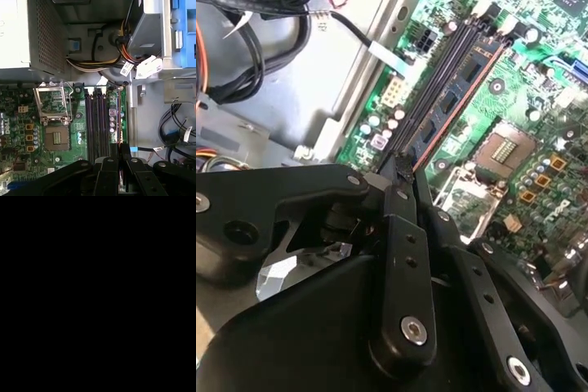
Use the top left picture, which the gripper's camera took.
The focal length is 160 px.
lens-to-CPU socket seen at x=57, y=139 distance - 11 inches
